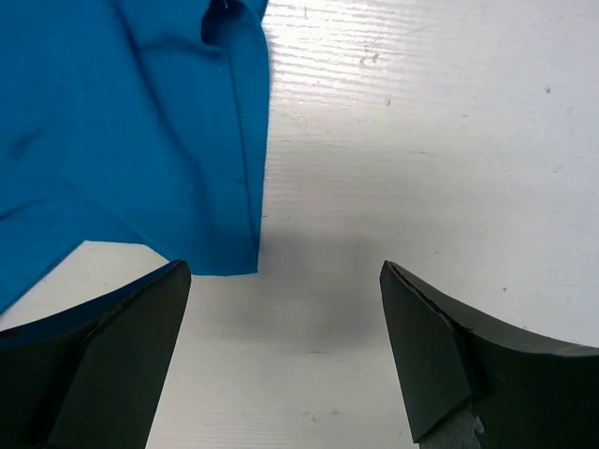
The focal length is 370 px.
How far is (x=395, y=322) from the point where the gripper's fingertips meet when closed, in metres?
0.05

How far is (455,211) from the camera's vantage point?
0.680 ft

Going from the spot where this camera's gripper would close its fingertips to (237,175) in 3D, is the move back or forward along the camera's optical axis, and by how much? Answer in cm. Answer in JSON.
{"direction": "forward", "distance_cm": 5.2}

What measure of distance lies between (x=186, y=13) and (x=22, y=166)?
0.12m

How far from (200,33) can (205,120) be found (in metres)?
0.04

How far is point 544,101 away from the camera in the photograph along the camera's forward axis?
0.614 feet

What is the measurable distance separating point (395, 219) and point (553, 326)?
12.8cm

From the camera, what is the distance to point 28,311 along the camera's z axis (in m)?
0.23

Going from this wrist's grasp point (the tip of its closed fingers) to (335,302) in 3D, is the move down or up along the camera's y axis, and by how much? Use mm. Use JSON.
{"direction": "down", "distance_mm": 28}

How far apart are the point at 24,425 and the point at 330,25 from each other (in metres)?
0.19

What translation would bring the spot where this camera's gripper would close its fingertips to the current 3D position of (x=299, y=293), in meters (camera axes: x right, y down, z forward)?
(0.006, 0.022, 0.076)

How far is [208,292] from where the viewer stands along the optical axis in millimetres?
226

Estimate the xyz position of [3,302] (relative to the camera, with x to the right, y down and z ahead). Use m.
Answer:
(-0.188, 0.046, 0.230)

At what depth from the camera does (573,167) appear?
19.8 cm

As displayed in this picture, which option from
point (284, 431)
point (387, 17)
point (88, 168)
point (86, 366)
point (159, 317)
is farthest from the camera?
point (284, 431)

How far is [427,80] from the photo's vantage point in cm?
18.6

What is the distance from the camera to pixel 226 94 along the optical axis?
18.8 cm

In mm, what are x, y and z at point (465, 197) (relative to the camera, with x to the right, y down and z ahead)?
(93, -18, 204)

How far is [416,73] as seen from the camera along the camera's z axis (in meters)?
0.18

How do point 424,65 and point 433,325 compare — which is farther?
point 424,65

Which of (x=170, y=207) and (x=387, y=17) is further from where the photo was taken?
(x=170, y=207)

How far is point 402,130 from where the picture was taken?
0.19 m

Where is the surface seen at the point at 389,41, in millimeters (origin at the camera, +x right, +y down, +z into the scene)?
(45, -93, 180)

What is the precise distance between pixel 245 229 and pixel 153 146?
6.7cm

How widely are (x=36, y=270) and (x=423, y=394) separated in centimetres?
23.2

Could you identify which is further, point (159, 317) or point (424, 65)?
point (424, 65)

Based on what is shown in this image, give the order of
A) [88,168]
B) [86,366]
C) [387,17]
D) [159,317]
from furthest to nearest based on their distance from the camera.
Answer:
[88,168]
[387,17]
[159,317]
[86,366]
